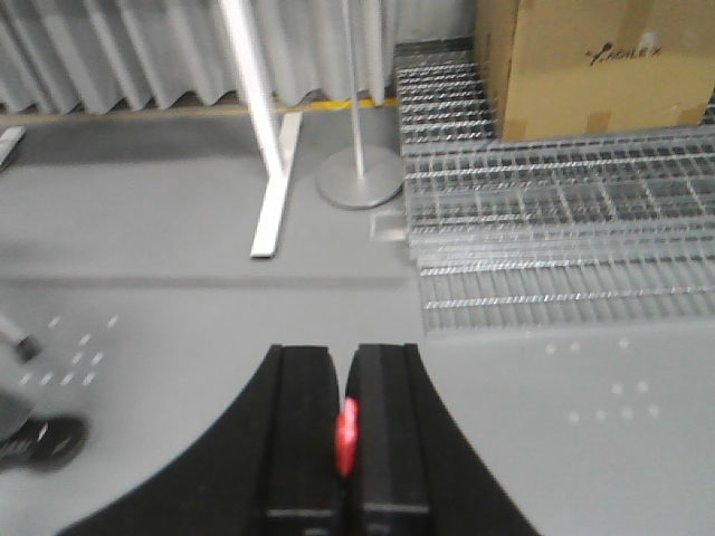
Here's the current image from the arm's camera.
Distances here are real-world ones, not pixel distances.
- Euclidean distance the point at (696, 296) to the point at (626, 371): 0.27 meters
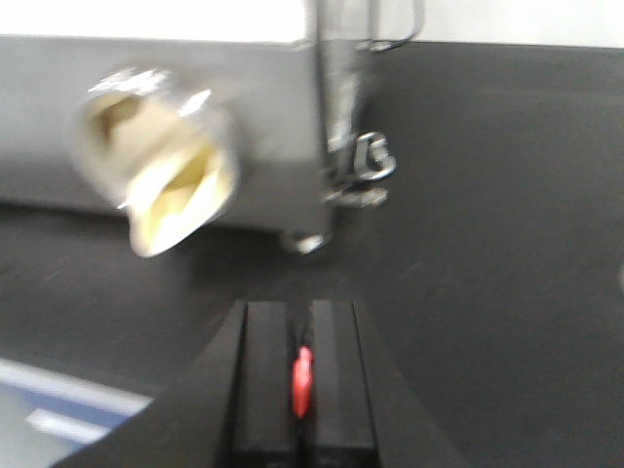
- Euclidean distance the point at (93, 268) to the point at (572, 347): 0.45 meters
